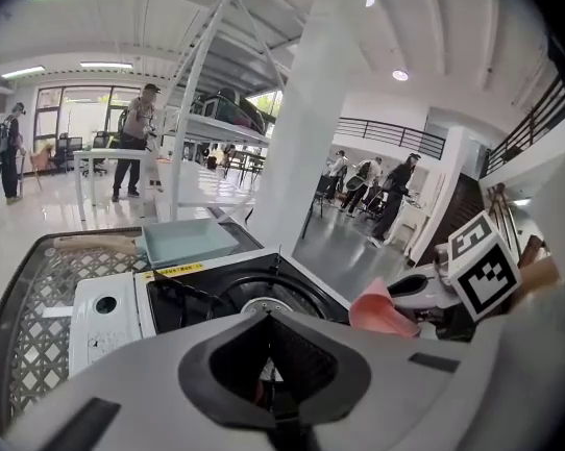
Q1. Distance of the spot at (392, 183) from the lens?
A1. About 240.3 cm from the camera.

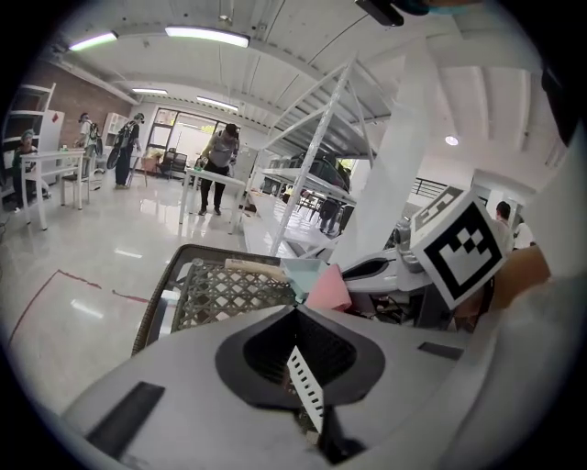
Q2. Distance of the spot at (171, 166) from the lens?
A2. About 341.0 cm from the camera.

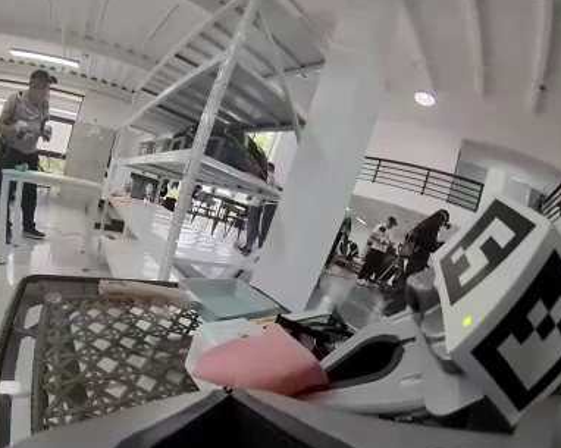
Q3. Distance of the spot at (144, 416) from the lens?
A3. About 4.8 cm from the camera.

